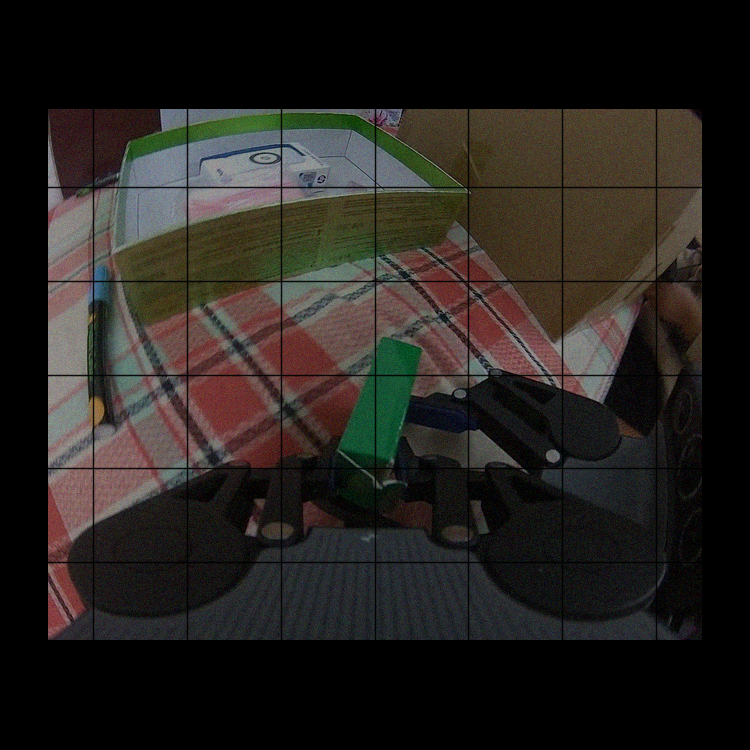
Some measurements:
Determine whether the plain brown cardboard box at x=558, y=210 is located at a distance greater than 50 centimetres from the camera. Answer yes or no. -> no
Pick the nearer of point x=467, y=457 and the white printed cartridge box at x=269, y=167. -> point x=467, y=457
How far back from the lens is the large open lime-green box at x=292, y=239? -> 17.4 centimetres
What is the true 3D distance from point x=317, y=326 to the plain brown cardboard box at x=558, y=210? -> 22.8 centimetres
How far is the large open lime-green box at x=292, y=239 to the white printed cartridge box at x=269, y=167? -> 11.1 centimetres
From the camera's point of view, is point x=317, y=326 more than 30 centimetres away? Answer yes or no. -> no
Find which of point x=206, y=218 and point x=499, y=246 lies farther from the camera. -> point x=499, y=246
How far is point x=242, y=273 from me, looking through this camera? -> 17.2 centimetres
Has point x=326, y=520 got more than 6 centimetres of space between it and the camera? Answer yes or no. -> yes
